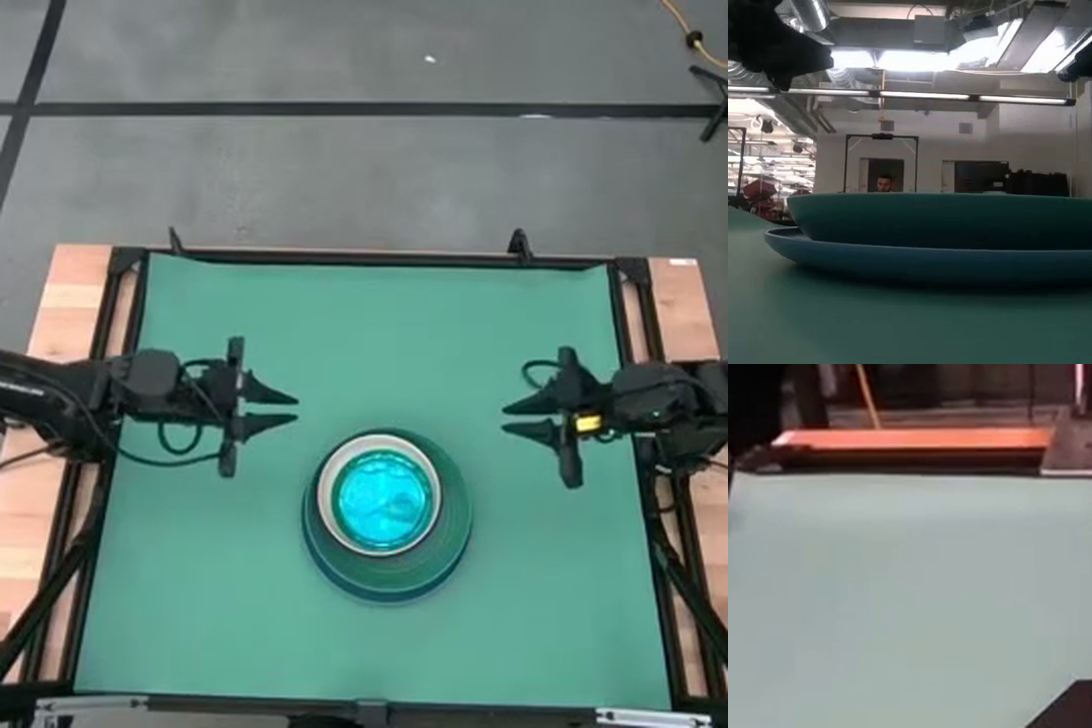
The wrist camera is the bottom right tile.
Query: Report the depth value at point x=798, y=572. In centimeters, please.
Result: ~61.5 cm
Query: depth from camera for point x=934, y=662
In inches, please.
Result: ~19.2 in
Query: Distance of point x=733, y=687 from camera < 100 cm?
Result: yes
